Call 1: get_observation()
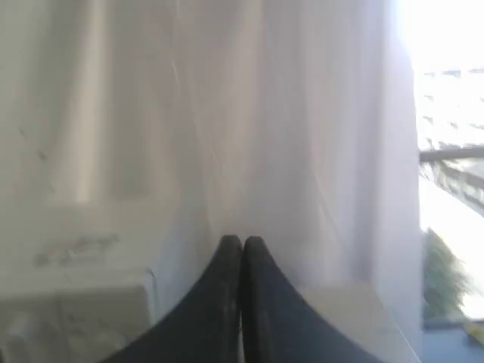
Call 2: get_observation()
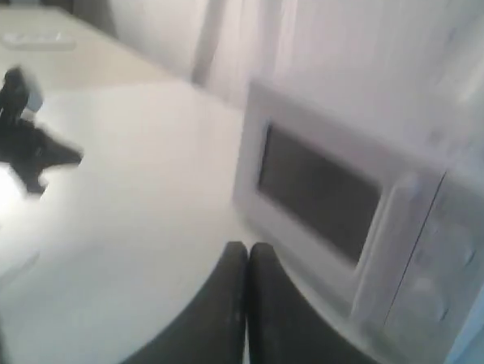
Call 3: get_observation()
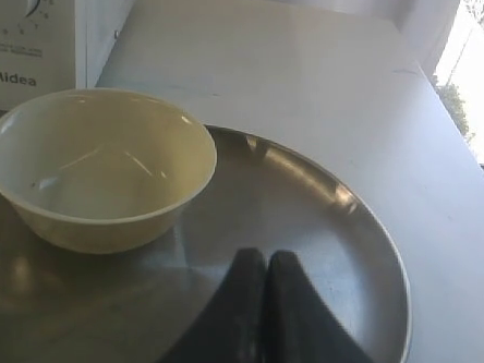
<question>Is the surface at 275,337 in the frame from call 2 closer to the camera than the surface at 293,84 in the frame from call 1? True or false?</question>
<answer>true</answer>
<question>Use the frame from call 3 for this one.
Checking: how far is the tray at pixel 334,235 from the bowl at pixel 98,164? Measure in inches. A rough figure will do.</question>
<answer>7</answer>
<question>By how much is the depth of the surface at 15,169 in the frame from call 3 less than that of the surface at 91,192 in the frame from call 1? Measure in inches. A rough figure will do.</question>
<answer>18</answer>
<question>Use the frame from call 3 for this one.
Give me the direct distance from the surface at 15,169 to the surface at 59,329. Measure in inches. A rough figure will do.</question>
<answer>4</answer>
